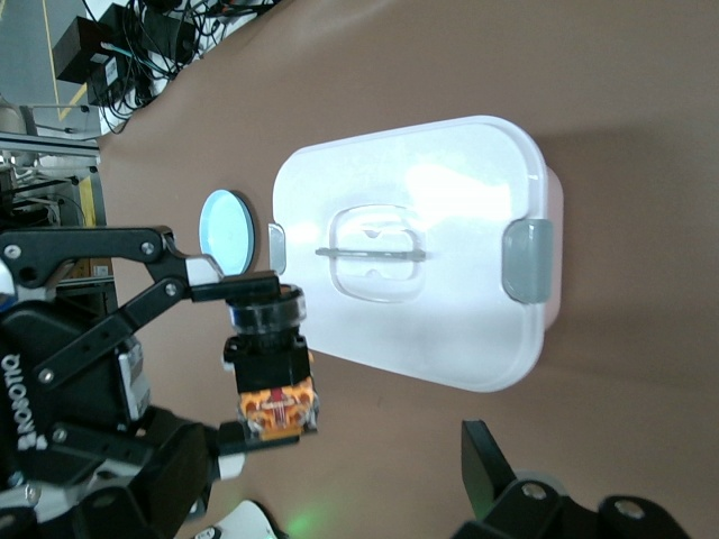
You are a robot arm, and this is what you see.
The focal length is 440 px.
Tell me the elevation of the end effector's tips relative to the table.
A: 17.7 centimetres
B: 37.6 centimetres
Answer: B
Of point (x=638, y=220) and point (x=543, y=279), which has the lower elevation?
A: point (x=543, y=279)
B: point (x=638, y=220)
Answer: B
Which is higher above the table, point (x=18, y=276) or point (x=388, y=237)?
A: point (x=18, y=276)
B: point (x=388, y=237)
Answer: A
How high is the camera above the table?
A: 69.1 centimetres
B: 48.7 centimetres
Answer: B
